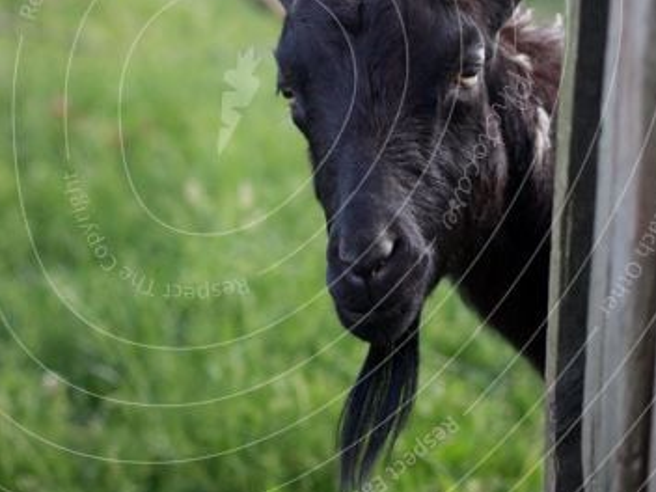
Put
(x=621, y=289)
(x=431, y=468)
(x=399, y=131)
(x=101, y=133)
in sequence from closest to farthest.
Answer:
(x=621, y=289)
(x=399, y=131)
(x=431, y=468)
(x=101, y=133)

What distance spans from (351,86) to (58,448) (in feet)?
6.31

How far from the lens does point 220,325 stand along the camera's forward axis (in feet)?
14.9

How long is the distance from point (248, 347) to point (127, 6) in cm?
334

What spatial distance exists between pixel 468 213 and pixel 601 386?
25.3 inches

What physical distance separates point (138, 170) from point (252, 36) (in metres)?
1.41

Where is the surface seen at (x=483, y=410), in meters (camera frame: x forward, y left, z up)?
(4.14, -0.49, -0.52)

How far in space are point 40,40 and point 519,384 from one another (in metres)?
3.46

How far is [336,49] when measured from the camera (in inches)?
101

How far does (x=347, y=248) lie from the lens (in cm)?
235

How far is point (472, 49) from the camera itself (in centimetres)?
257

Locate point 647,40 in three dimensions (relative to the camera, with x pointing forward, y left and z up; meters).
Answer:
(1.89, -0.46, 0.30)

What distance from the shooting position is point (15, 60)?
6227 mm

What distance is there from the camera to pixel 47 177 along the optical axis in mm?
5379

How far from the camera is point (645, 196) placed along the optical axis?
1.99 meters

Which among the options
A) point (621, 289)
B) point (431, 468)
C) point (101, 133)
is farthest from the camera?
point (101, 133)

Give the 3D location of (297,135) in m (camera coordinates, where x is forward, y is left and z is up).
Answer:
(5.62, 0.14, 0.49)

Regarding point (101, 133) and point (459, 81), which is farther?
point (101, 133)

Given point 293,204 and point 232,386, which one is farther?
point 293,204

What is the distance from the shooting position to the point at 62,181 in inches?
209

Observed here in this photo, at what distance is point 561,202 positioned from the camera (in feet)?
7.22

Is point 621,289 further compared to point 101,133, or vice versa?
point 101,133

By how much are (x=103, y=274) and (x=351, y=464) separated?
2.07 metres
